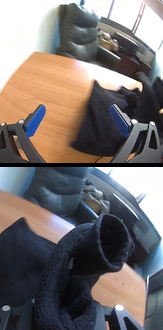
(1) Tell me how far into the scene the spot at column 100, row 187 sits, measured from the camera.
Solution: 1354 millimetres
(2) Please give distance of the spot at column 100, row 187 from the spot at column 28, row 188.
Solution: 1150 millimetres
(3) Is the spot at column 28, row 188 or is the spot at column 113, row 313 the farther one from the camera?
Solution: the spot at column 28, row 188
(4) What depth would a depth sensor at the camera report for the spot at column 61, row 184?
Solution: 686 millimetres
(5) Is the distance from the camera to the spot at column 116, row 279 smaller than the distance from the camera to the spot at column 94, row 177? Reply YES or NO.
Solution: YES
